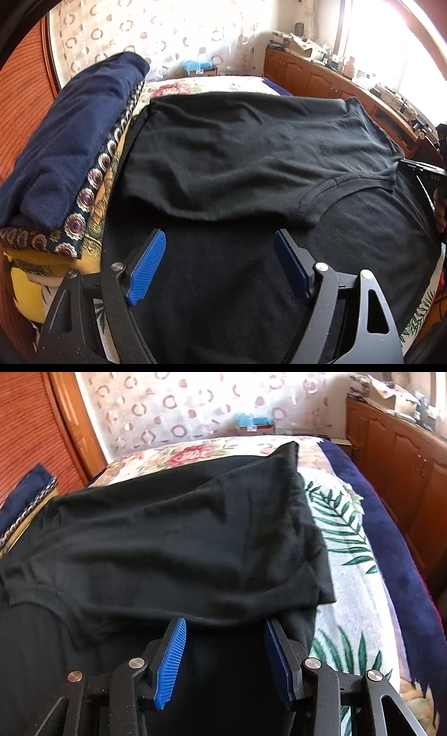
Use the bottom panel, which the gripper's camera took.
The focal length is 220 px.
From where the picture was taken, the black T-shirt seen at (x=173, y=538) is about 7.2 in away.
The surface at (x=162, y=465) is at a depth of 43.5 in.
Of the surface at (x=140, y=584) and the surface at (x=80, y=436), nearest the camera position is the surface at (x=140, y=584).
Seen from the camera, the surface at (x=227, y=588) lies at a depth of 5.6 in.
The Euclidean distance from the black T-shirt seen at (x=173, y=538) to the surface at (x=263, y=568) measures 3.2 in.
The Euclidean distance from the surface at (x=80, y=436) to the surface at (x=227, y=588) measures 89.8 in.
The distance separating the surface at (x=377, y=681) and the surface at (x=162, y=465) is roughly 48.6 in.
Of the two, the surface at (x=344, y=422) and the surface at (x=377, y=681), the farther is the surface at (x=344, y=422).
